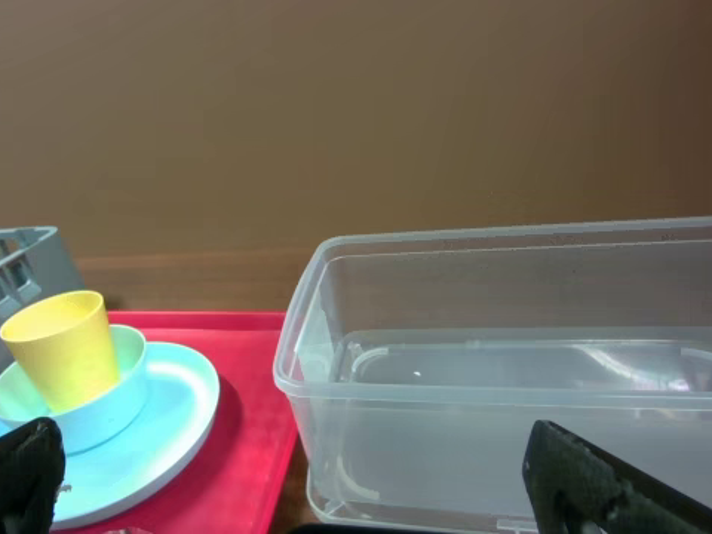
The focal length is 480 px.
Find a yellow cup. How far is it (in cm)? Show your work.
Pixel: (55, 334)
Endpoints: (24, 369), (109, 331)
Span in pixels = sqrt((109 - 24)^2 + (369 - 331)^2) = 93 px
Actual span ≈ 6.4 cm
Depth = focal length * actual span / span in pixels = 480 * 6.4 / 93 = 33.0 cm
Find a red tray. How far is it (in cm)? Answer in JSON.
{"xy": [220, 497], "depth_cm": 30.0}
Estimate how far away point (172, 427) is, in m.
0.35
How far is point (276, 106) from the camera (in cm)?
56.3
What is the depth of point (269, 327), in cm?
46.3
